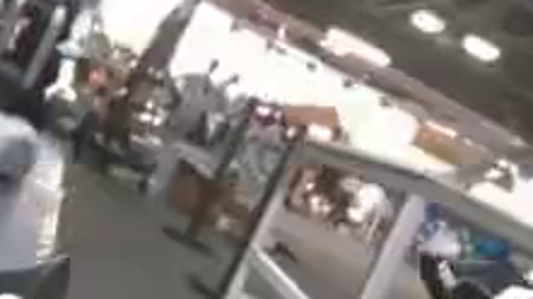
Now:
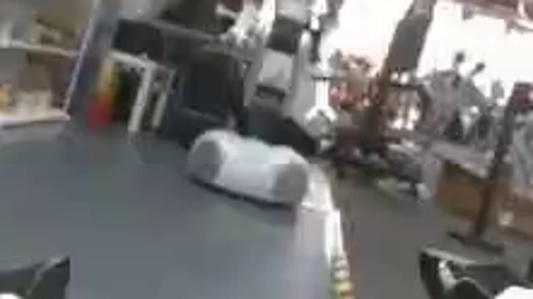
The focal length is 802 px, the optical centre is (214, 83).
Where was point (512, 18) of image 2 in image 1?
[272, 38]
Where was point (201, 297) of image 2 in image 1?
out of view
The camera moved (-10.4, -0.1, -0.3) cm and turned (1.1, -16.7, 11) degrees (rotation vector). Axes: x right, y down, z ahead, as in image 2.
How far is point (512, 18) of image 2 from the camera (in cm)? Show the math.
Match in image 1: (272, 38)
Lens distortion: small
Without the rotation = (272, 38) rotated by (-1.1, 16.7, -11) degrees = (508, 17)
Shift in x = 508 - 512 = -4 px, too small to triangulate
Depth by eye ≈ 696.6 cm
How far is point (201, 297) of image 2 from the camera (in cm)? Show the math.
Match in image 1: out of view, so can't triangulate
Depth by eye ≈ 214.5 cm
